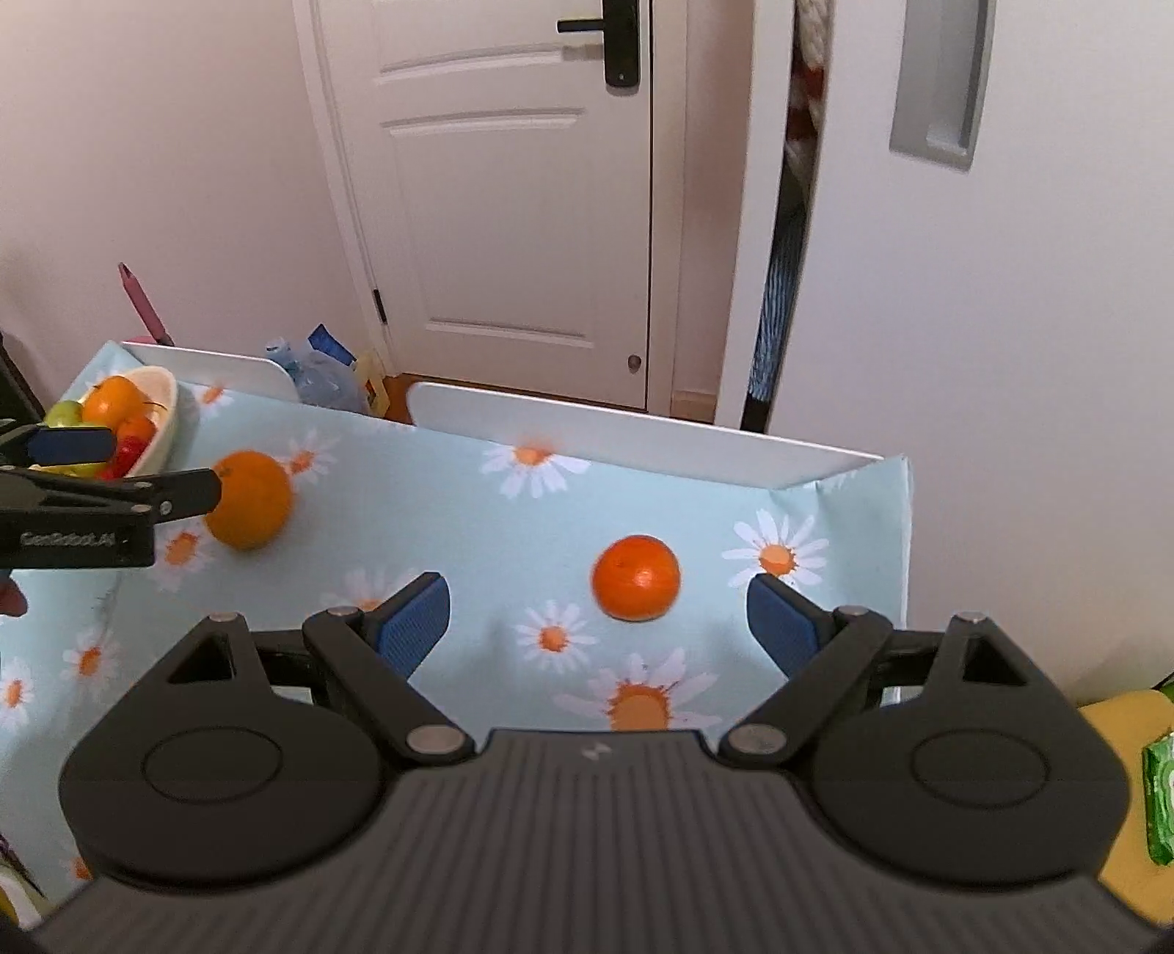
whats closer to the camera the fruit bowl or the orange near (637,571)
Tell me briefly.
Going with the orange.
open gripper how much for the orange near (637,571) (mm)? Answer in a sentence.
I'd put it at 38mm.
Kindly provide the distance between the orange near (637,571) and the fruit bowl near (156,382). [mm] Tell me briefly.
Somewhere around 429mm.
